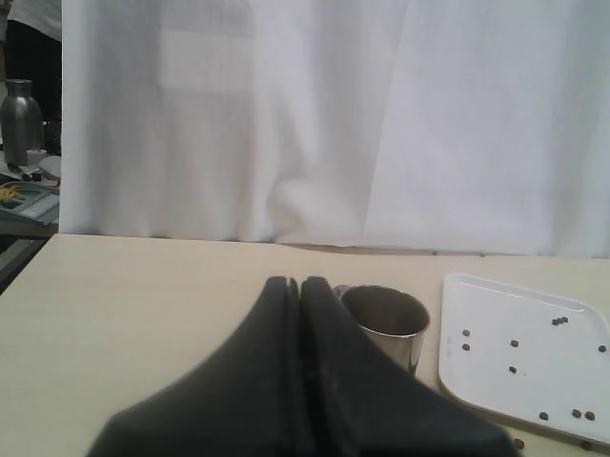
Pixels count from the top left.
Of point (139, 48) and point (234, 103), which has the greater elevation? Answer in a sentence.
The one that's higher is point (139, 48).
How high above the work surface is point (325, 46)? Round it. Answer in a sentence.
Point (325, 46) is 0.29 m above the work surface.
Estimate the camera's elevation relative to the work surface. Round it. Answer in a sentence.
The camera is 0.31 m above the work surface.
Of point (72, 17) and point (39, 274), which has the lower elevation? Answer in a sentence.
Of point (72, 17) and point (39, 274), point (39, 274) is lower.
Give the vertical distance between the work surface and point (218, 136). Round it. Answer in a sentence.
Relative to the work surface, the height of point (218, 136) is 0.16 m.
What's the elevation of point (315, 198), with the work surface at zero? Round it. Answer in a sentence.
Relative to the work surface, the height of point (315, 198) is 0.08 m.
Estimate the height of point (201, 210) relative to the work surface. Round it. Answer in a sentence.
Measured up from the work surface, point (201, 210) is at 0.05 m.
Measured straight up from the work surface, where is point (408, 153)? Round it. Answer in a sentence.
Relative to the work surface, the height of point (408, 153) is 0.16 m.
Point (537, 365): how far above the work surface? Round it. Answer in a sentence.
Relative to the work surface, the height of point (537, 365) is 0.00 m.
